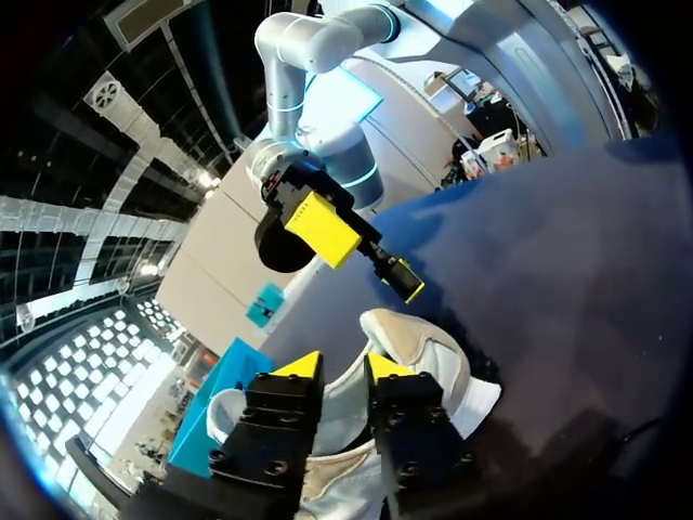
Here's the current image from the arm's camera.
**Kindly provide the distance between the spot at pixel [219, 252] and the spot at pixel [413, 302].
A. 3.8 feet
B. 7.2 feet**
B

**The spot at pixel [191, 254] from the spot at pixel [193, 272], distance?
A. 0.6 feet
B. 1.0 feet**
A

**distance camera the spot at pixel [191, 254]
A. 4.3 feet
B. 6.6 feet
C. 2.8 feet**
B

